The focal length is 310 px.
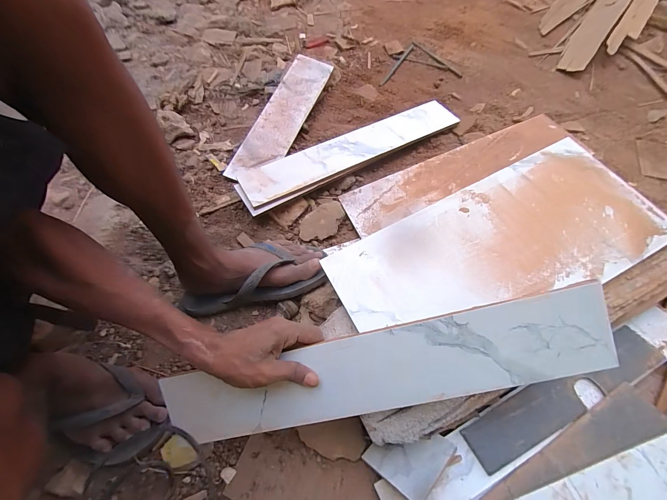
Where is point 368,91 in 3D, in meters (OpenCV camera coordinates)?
(0.090, -0.407, 0.801)

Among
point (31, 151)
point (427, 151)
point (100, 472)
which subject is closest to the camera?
point (31, 151)

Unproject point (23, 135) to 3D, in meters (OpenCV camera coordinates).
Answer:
(-0.256, -0.094, 0.258)

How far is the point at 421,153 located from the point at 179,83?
657 millimetres

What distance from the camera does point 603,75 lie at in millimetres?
763

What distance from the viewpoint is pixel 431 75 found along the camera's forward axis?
796mm

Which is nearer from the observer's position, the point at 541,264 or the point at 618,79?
the point at 541,264

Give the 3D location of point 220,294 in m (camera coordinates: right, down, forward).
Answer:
(-0.190, 0.074, 0.524)

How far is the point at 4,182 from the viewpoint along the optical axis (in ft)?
0.88

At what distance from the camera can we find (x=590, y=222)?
0.48 m

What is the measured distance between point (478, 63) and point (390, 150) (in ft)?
1.33

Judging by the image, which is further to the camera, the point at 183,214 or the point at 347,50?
the point at 347,50

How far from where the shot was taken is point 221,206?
629mm

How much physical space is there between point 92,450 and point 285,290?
1.107ft

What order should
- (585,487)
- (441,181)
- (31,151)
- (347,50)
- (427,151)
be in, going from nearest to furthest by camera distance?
(31,151) < (585,487) < (441,181) < (427,151) < (347,50)

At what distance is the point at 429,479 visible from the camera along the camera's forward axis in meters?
0.38

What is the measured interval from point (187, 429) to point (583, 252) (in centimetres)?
58.7

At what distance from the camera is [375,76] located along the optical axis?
2.719 ft

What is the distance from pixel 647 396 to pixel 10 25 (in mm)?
771

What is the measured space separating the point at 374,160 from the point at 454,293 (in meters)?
0.34

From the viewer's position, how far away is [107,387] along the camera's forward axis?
1.449 feet

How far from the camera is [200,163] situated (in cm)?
69.5

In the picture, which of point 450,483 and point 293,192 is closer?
point 450,483
